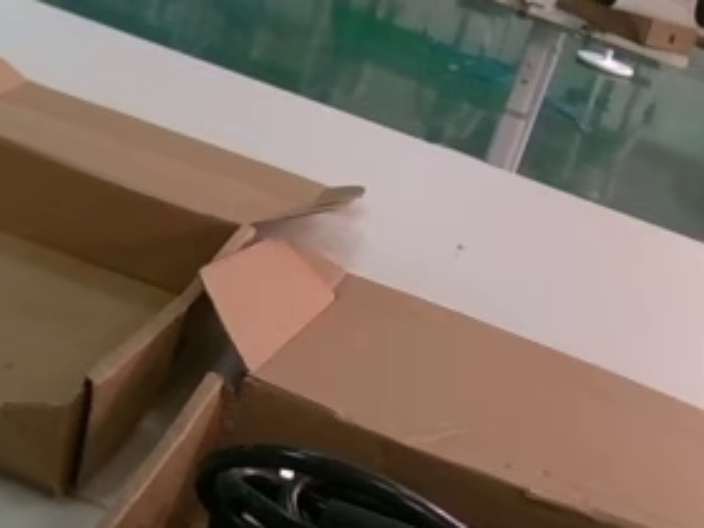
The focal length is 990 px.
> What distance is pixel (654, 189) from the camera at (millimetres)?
3084
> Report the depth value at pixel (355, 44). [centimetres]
391.0
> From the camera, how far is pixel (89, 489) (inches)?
15.1
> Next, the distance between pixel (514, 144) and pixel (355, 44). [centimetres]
206.1
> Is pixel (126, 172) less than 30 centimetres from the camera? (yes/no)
No.
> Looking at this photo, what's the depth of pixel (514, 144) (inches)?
77.4
